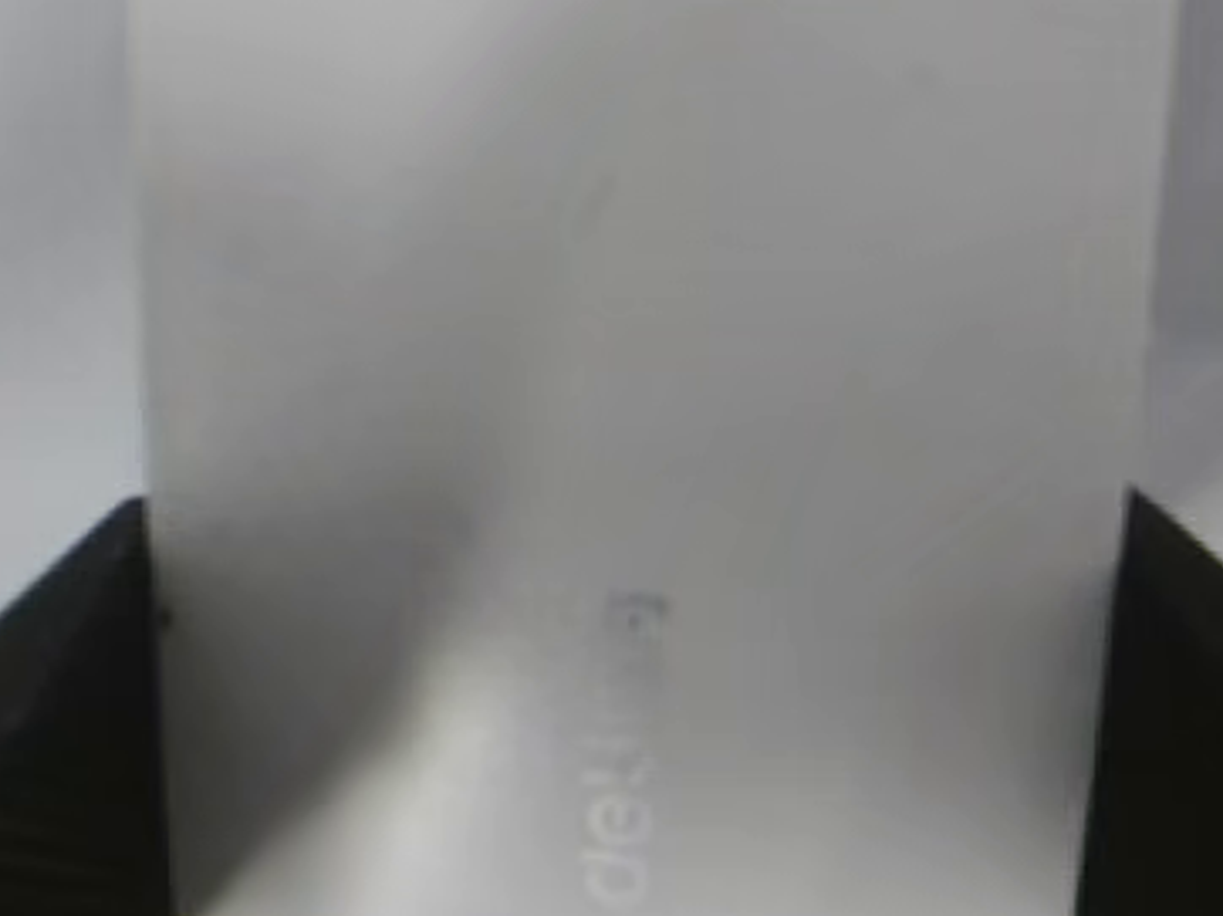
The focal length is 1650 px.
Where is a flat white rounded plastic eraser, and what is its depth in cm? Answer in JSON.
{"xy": [646, 356], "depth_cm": 10.0}
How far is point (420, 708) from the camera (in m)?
0.105
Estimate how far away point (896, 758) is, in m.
0.105
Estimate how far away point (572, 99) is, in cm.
9.8
